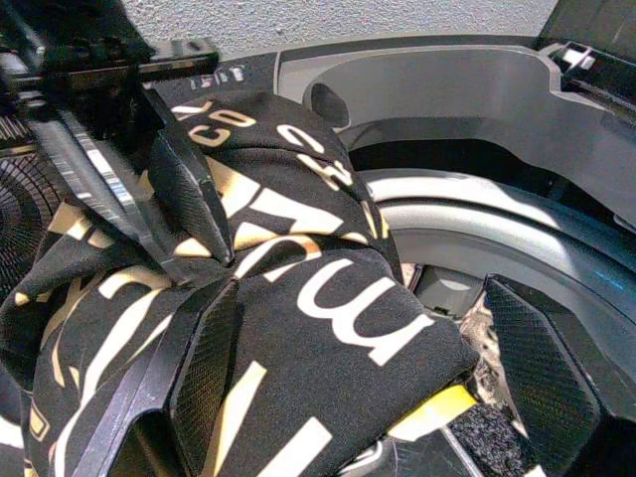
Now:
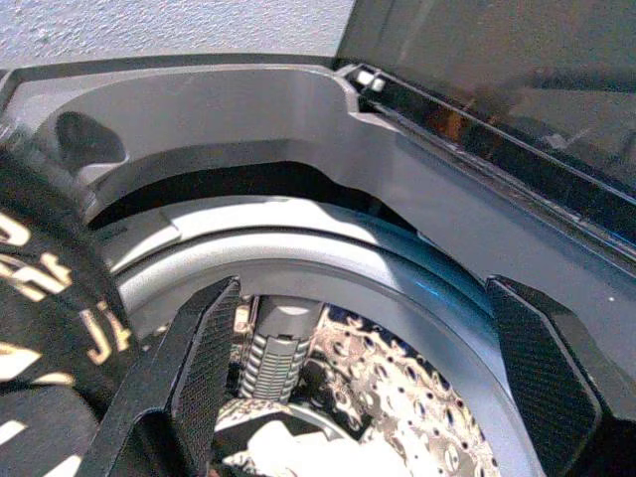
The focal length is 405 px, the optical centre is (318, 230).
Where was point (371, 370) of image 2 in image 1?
hidden
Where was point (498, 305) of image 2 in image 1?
on the gripper
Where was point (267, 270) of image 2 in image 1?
[440, 241]
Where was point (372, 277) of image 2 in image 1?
[545, 261]
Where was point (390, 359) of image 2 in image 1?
hidden
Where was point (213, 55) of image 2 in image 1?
[424, 37]
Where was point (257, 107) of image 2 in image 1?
[457, 86]
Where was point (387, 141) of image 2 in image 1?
[591, 120]
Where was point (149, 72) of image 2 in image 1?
[373, 51]
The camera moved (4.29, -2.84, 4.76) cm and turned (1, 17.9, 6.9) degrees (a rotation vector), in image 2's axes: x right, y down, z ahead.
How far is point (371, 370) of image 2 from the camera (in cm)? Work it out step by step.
Match in image 1: hidden, so can't triangulate
Depth by eye ≈ 50.2 cm
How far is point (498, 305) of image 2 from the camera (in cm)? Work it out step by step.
Match in image 1: it moves with the camera, so can't triangulate
Depth by eye ≈ 10.4 cm
